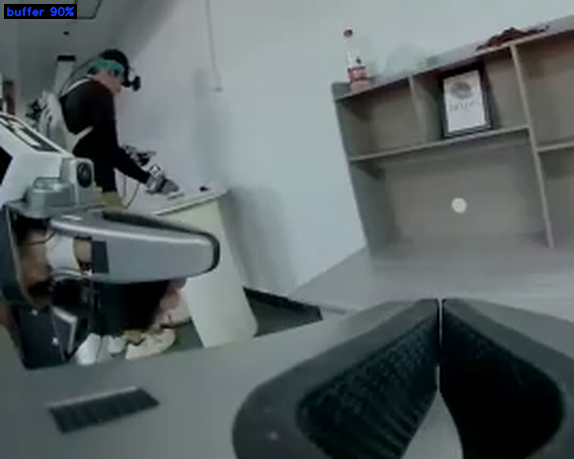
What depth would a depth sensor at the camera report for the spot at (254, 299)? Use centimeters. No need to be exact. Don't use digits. Two hundred twenty-nine centimetres.
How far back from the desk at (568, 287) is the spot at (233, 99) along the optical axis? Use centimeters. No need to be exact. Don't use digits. One hundred thirty-three centimetres.
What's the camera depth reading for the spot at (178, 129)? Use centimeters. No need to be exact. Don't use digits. Two hundred fifty-six centimetres.
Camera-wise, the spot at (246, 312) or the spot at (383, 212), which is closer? The spot at (383, 212).
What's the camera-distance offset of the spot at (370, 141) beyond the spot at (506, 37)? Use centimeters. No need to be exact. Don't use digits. Fifty-seven centimetres.
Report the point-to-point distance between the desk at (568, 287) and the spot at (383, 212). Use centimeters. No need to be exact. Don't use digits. Seventy-five centimetres.
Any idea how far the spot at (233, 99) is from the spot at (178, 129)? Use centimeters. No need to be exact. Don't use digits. Ninety-two centimetres.
